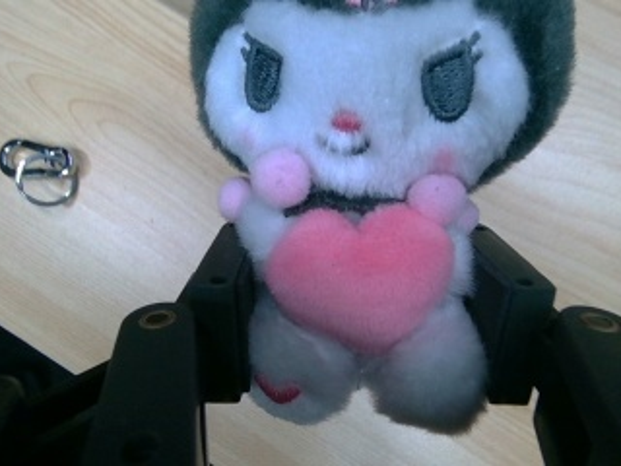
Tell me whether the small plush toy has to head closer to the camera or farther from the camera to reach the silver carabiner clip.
farther

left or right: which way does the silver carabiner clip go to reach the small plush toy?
right

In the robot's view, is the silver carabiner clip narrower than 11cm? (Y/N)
Y

